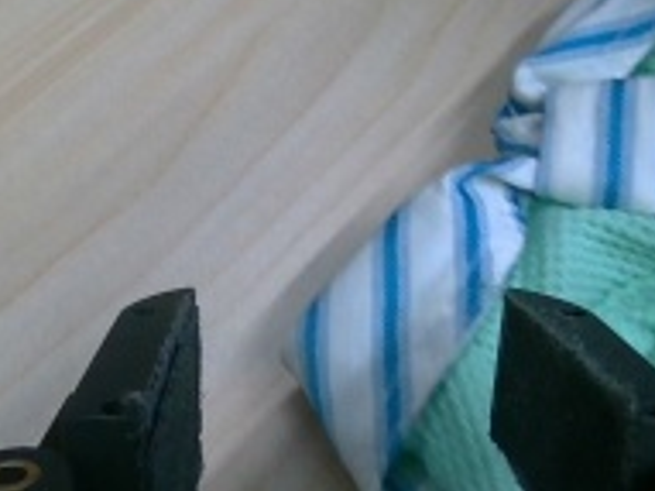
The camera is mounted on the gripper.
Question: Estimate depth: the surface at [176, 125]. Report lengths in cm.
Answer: About 16.6 centimeters.

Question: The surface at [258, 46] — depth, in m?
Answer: Close to 0.180 meters.

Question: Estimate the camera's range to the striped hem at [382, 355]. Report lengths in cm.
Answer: Depth: 12.3 centimeters.

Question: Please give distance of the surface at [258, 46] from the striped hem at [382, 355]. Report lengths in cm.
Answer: The distance is about 9.0 centimeters.

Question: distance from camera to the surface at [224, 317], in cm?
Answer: 14.6 centimeters, roughly.

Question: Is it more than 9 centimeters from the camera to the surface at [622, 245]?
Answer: Yes.

